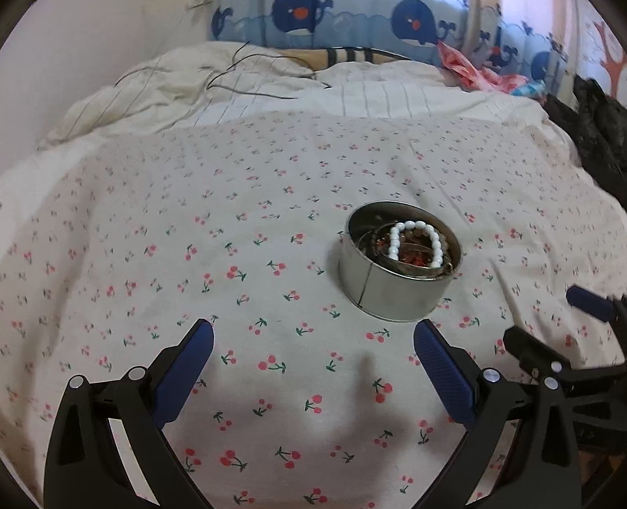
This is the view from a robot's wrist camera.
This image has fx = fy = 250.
How far back from the lens is the spot at pixel column 359, row 463?
A) 4 inches
B) 2 inches
C) 1 inch
A
what is the distance from camera to the spot at pixel column 189, row 225 minus the distance to the spot at pixel column 306, row 295
A) 9 inches
B) 2 inches
C) 4 inches
B
How far would I have to move to get from the spot at pixel column 164, row 218 to the spot at pixel column 507, row 205 in a straight line?
A) 30 inches
B) 10 inches
C) 17 inches
D) 6 inches
C
